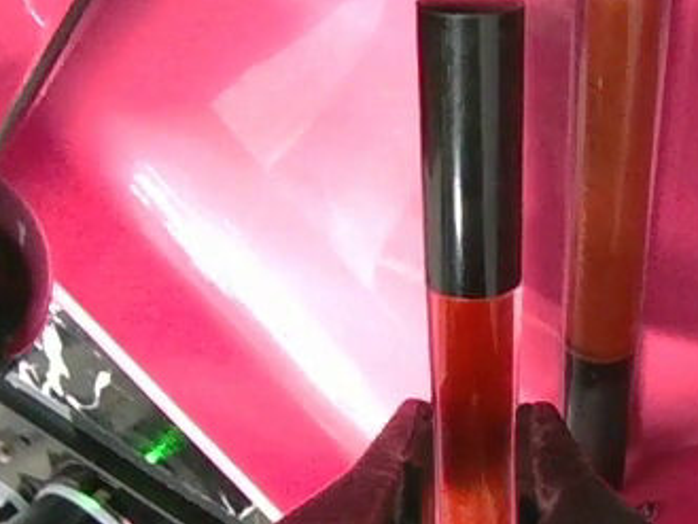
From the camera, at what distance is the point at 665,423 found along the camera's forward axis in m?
0.169

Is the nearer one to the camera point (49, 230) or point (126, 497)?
point (49, 230)

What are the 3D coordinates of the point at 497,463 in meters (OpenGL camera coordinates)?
(0.023, -0.031, -0.136)

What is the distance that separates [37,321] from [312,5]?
78mm

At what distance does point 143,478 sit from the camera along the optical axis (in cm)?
36.1

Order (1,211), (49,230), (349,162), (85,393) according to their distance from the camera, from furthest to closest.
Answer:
(85,393), (49,230), (349,162), (1,211)

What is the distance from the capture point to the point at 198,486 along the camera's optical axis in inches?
13.12

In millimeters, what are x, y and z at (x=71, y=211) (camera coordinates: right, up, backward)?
(-58, 10, -212)

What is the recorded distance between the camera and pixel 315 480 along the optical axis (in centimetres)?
21.9

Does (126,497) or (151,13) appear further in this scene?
(126,497)

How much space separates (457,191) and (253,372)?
11.6cm

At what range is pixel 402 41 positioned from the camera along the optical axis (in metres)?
0.161

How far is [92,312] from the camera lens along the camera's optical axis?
0.684 ft

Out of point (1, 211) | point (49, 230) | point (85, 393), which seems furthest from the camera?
point (85, 393)

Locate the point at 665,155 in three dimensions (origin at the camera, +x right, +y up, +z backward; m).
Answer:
(0.051, 0.017, -0.144)

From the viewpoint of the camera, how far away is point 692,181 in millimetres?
143

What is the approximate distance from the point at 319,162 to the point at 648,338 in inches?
2.86

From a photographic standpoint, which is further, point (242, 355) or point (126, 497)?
point (126, 497)

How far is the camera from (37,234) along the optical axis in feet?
0.376

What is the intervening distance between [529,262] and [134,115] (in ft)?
0.301

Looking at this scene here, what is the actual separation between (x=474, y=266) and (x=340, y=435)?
0.379ft

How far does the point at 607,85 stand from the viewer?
0.399ft

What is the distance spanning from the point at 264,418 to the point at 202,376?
17 mm
